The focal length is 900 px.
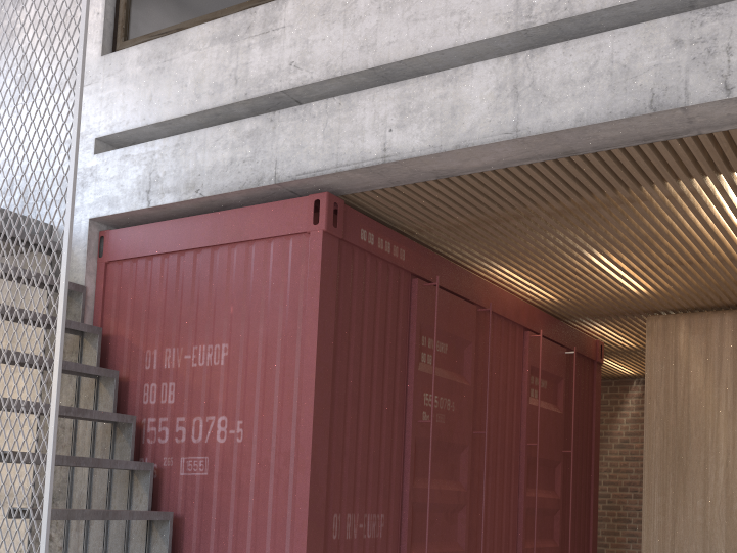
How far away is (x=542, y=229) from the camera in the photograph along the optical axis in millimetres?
5974

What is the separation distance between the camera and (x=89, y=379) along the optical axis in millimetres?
5942

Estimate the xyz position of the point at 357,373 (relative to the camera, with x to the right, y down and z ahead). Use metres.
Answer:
(-0.07, 0.59, 5.44)

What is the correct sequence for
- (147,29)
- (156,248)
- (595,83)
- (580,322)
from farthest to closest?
(580,322) > (147,29) > (156,248) > (595,83)

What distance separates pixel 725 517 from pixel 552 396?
1824mm

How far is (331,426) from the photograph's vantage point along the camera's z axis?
5181 mm

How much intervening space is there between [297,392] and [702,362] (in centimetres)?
409

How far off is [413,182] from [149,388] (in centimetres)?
214

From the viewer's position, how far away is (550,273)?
7004 millimetres

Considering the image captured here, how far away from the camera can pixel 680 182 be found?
5.09m

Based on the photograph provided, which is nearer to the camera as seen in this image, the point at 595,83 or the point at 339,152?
the point at 595,83

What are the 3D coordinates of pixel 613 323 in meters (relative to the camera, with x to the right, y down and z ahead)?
(2.39, 0.45, 8.70)

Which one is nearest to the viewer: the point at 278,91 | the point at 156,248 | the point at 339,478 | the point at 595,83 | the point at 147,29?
the point at 595,83

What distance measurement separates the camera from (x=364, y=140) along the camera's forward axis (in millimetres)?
5108

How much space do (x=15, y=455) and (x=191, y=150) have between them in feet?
7.18

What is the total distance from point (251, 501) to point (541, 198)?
247cm

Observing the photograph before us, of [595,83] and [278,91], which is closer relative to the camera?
[595,83]

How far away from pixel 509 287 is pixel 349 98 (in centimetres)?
278

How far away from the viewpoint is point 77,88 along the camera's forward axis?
16.2ft

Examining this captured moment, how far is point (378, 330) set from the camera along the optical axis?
18.7ft

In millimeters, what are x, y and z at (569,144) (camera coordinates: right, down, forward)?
(1008, -650, 4609)

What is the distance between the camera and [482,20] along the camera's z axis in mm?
4852
